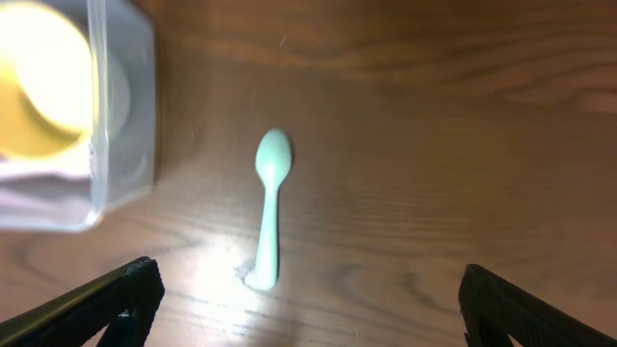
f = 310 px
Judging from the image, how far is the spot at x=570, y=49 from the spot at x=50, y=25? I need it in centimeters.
43.4

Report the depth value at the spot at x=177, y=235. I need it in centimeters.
31.9

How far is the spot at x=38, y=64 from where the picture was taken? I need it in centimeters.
25.8

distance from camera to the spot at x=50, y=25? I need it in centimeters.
23.1

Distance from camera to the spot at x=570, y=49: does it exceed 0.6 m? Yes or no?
No.

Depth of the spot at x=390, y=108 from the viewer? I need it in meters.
0.295

